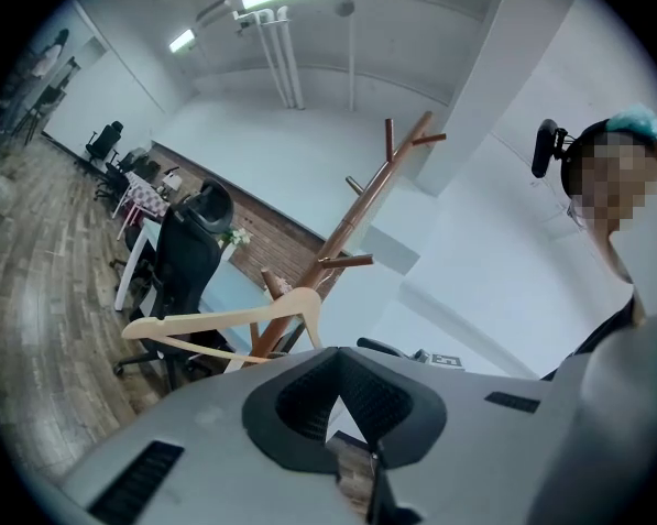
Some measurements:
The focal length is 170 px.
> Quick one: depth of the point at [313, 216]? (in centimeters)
138.5 centimeters
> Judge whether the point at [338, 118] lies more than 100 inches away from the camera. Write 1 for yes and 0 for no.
0
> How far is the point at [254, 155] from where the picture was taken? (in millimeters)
1623 millimeters
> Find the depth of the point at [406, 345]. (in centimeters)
106.6 centimeters
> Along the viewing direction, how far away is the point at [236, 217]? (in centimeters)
157.9 centimeters
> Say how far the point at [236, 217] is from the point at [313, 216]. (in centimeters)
85.3 centimeters
